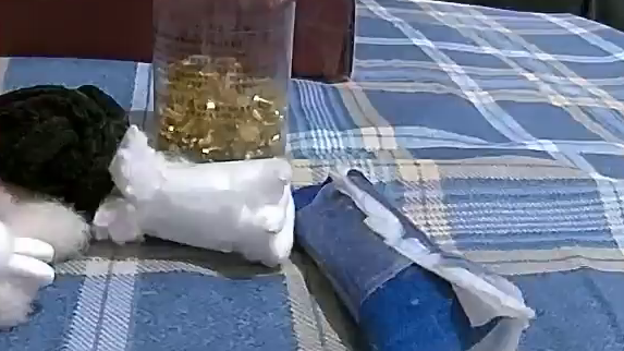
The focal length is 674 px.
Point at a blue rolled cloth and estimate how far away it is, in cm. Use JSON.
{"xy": [405, 284], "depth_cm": 13.2}
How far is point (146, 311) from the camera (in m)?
0.144
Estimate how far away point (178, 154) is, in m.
0.207
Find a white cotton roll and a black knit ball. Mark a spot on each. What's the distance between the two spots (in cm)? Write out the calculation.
White cotton roll: at (211, 198), depth ≈ 15.5 cm
Black knit ball: at (52, 143), depth ≈ 16.1 cm
Difference in the image plane ≈ 4.1 cm
Depth difference = 16.1 - 15.5 = 0.6 cm
Distance = √(difference in the image plane² + depth difference²) = √(4.1² + 0.6²) = 4.1 cm
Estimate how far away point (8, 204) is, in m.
0.162
